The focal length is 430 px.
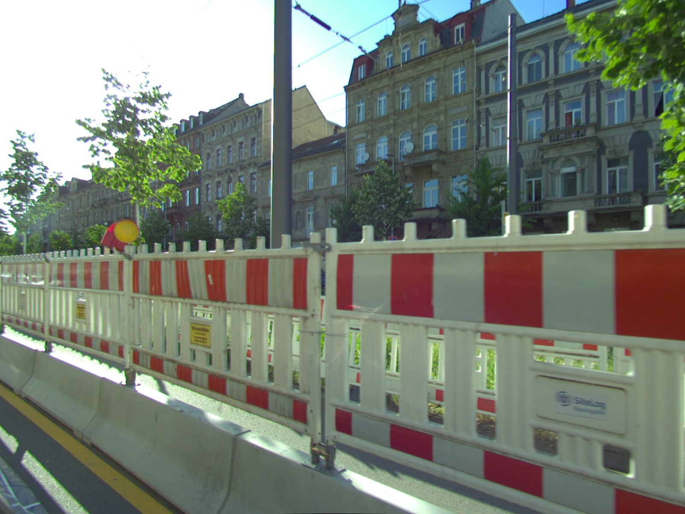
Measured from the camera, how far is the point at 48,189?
1651cm

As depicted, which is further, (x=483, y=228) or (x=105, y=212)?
(x=105, y=212)

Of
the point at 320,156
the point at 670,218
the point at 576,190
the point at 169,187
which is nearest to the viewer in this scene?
the point at 320,156

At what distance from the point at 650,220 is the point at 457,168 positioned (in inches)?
471

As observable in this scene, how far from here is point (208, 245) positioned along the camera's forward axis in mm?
43731

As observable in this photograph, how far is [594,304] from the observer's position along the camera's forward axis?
36.7ft

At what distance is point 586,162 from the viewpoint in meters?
25.4

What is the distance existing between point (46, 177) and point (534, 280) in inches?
795

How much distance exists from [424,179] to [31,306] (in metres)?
30.0

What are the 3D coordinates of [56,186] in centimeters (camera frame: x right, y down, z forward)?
(-1145, -275, 1691)

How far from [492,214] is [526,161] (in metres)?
6.58

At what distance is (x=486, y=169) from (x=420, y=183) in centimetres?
874

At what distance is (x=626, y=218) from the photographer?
2402 centimetres

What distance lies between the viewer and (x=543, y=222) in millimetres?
26808

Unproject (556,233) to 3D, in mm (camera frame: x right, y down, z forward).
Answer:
(13083, -1397, 26379)

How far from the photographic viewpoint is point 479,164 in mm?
29882

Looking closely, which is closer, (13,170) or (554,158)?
(13,170)

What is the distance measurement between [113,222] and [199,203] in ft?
89.7

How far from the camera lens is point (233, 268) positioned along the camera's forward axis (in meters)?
2.48

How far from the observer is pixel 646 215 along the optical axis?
23.4 m

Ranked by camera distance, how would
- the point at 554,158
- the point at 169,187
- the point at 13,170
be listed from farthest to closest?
the point at 554,158 → the point at 13,170 → the point at 169,187

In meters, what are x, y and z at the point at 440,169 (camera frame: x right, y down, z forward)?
(7.09, -6.15, 31.06)

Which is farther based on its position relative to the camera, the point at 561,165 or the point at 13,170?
the point at 561,165
